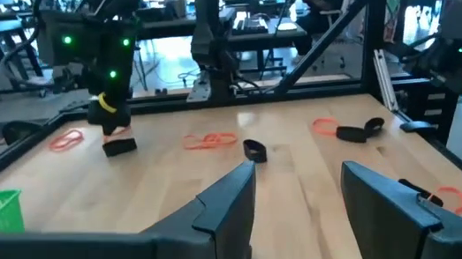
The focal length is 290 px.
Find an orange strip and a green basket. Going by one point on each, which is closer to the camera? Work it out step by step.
Orange strip: pixel (64, 142), depth ≈ 56.2 cm
Green basket: pixel (5, 215), depth ≈ 31.0 cm
Comparison: 31.0 < 56.2
Closer to the camera: green basket
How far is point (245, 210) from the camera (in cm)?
8.3
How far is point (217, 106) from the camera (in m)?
0.683
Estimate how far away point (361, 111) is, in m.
0.608
